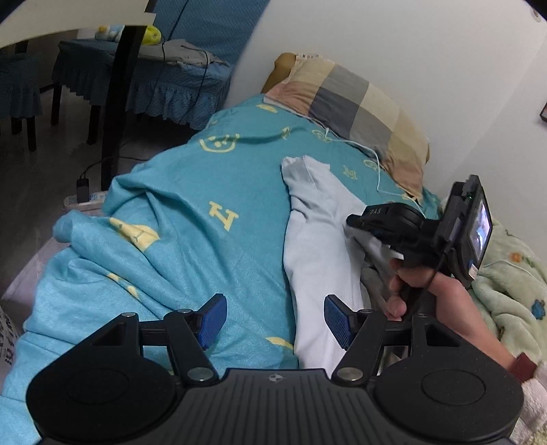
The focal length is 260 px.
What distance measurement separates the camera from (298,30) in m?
0.872

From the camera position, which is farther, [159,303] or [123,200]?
[123,200]

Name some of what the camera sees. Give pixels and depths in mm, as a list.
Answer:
- teal-sheeted bed (205, 191): 338 mm

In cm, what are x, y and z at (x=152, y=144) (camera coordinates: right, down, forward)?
(-52.1, -39.8, 93.7)

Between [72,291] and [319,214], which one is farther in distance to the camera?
[319,214]

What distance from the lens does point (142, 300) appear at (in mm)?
187

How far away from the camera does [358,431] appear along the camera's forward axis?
0.130 ft

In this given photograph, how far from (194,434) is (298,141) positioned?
639 millimetres

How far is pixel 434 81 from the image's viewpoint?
0.891 m

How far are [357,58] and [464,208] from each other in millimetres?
1095

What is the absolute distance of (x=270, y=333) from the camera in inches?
8.69

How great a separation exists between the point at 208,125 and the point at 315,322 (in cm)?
54.8

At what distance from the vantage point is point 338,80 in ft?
2.746

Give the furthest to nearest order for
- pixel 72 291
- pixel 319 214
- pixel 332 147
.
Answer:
pixel 332 147 > pixel 319 214 > pixel 72 291

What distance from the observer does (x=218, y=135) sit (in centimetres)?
44.1

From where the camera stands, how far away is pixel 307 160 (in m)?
0.414

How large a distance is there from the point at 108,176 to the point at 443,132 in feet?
4.954

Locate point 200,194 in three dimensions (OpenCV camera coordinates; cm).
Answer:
(-10.1, -6.0, 32.9)
